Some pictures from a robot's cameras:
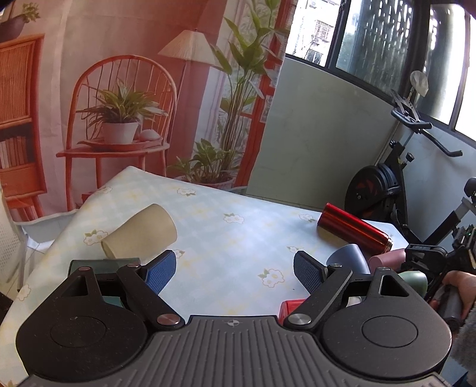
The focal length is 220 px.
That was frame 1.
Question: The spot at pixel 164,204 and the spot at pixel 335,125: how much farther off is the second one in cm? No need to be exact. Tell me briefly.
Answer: 89 centimeters behind.

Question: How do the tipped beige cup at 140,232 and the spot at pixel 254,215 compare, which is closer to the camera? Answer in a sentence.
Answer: The nearer one is the tipped beige cup at 140,232.

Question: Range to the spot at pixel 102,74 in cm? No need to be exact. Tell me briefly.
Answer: Roughly 57 centimeters.

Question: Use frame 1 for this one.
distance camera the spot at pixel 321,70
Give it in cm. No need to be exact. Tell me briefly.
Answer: About 118 centimeters.

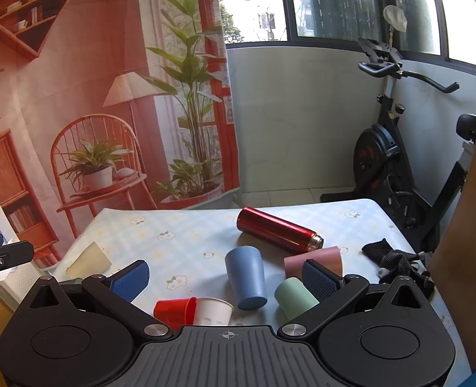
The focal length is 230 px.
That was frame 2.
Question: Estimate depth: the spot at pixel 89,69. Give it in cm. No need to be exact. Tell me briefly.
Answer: Maybe 71 centimeters.

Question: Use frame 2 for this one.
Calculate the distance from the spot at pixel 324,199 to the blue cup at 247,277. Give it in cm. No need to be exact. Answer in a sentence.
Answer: I get 126 centimeters.

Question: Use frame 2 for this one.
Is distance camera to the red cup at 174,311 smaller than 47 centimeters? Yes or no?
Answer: Yes

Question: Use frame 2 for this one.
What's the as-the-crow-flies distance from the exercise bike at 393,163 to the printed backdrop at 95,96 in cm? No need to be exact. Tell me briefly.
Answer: About 140 centimeters.

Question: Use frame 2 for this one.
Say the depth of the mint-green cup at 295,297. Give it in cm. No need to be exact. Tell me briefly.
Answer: Roughly 36 centimeters from the viewpoint.

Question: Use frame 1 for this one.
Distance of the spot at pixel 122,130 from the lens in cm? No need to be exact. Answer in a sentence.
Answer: I'd estimate 73 centimeters.

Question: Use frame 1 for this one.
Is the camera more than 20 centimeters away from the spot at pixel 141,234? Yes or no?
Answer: Yes

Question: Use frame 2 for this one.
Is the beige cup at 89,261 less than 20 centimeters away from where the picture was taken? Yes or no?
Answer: No

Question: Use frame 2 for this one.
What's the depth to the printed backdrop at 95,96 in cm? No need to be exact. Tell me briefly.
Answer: About 78 centimeters from the camera.

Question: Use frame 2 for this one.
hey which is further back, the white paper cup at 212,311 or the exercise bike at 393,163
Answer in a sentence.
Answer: The exercise bike is further away.

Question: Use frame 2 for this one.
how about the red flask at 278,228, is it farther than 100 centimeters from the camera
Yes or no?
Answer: No

